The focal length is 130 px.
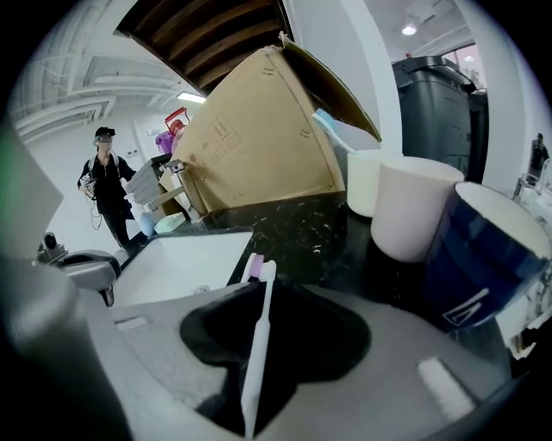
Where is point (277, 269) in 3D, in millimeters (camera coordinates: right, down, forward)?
(-1, 58, 148)

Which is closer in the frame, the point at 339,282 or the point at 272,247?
the point at 339,282

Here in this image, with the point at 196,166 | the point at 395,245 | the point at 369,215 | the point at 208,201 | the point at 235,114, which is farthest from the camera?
the point at 208,201

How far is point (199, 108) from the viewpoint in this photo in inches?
7.65

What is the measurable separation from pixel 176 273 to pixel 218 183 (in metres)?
0.239

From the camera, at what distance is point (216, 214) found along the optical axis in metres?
0.355

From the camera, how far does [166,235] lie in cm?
33.9

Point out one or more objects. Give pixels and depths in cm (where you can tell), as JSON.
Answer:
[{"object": "white cup", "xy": [412, 207]}, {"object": "toothbrush", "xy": [256, 344]}, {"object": "dark worktop", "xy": [302, 228], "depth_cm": 20.1}, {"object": "sink", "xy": [172, 263], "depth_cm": 19.6}, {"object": "box", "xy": [258, 139], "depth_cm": 22.8}, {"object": "blue cup", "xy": [483, 257]}]

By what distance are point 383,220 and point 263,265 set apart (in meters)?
0.139

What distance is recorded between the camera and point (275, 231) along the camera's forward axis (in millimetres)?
213

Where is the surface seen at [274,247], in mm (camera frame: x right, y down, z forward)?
(-4, 39, 181)

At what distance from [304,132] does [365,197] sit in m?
0.154

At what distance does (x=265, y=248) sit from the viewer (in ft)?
0.606

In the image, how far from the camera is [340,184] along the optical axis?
279 millimetres

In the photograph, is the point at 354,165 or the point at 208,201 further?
the point at 208,201

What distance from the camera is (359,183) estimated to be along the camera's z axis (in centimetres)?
16.4

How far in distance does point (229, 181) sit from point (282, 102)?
8.43 inches

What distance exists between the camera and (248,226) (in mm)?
252
